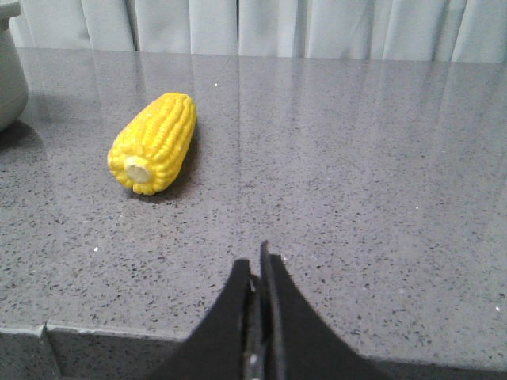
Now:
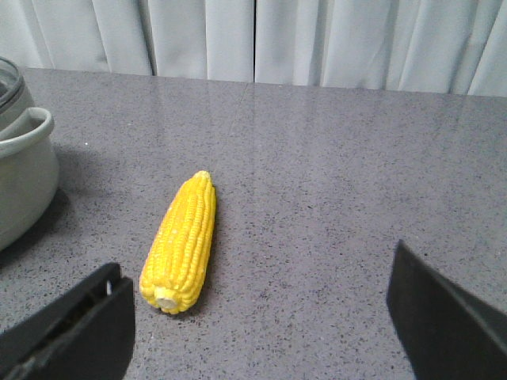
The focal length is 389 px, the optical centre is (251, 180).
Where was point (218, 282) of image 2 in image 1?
[198, 177]
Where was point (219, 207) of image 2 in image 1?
[201, 128]
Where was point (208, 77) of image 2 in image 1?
[192, 52]
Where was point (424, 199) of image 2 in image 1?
[416, 122]
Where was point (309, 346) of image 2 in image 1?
[300, 219]
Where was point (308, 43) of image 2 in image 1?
[291, 12]
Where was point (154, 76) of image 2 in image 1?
[136, 51]
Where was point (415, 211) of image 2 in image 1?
[408, 130]
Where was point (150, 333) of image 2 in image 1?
[118, 213]
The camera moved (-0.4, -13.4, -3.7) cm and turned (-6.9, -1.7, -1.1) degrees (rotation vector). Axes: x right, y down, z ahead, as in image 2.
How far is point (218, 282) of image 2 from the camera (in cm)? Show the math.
Same point in image 1: (198, 177)
Lens distortion: small
Corrected for the turn = (198, 177) rotated by (6.9, 1.7, 1.1) degrees = (210, 129)
Disparity in y = 129 − 282 = -153 px
Pixels from centre = 129 − 180 = -51 px
Depth = (focal length × move down − pixels from centre × move ahead) / disparity = (389 × (-13.4) − (-51) × (-3.7)) / (-153) = (-5212.6 − 188.7) / (-153) = -5401.3 / (-153) = 35.3 cm
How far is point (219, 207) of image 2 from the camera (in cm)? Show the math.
Same point in image 1: (201, 128)
Lens distortion: small
Corrected for the turn = (201, 128) rotated by (6.9, 1.7, 1.1) degrees = (213, 79)
Disparity in y = 79 − 207 = -128 px
Pixels from centre = 79 − 180 = -101 px
Depth = (focal length × move down − pixels from centre × move ahead) / disparity = (389 × (-13.4) − (-101) × (-3.7)) / (-128) = (-5212.6 − 373.7) / (-128) = -5586.3 / (-128) = 43.6 cm
